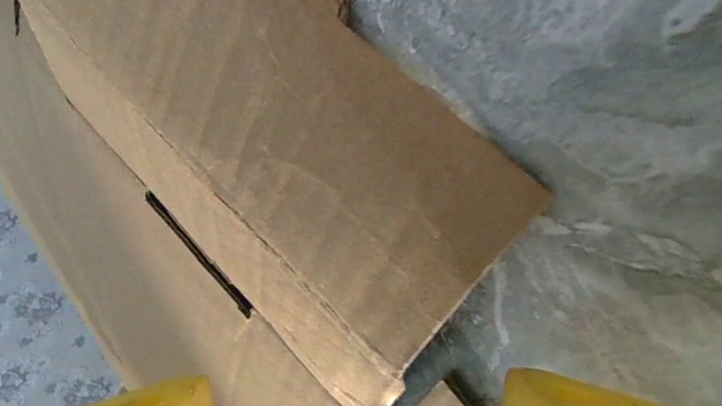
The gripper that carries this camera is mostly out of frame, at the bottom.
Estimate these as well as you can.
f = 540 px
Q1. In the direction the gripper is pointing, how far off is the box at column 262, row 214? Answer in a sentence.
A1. The approach-axis offset between the TCP and the box is 3.5 cm.

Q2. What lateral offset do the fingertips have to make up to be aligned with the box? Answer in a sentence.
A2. Measured left/right from the fingertips, the box sits 2.0 cm left.

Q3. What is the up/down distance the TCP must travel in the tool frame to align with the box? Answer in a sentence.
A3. The up/down offset of the box from the tool axis, in the gripper's own frame, is 1.8 cm up.

